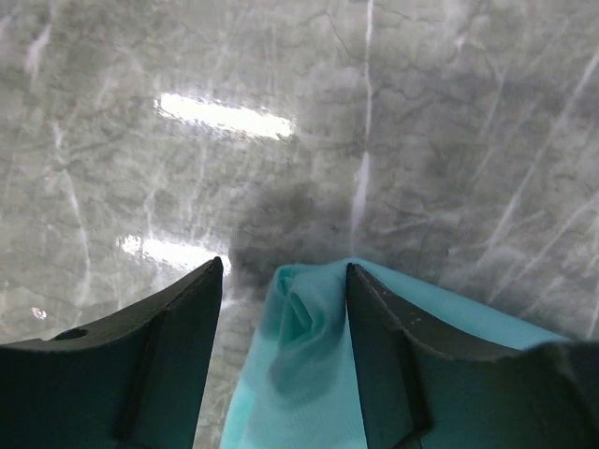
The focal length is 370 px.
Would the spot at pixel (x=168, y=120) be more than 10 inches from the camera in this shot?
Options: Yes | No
No
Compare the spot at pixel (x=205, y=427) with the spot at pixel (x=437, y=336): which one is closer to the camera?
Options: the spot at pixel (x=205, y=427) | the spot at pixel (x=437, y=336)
the spot at pixel (x=437, y=336)
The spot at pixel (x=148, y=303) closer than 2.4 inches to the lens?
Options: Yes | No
No
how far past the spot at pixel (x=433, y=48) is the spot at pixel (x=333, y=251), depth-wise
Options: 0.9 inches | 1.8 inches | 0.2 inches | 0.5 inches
0.9 inches
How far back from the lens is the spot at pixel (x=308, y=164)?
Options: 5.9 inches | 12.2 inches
5.9 inches
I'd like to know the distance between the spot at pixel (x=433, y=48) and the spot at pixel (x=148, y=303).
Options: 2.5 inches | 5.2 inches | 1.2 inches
5.2 inches
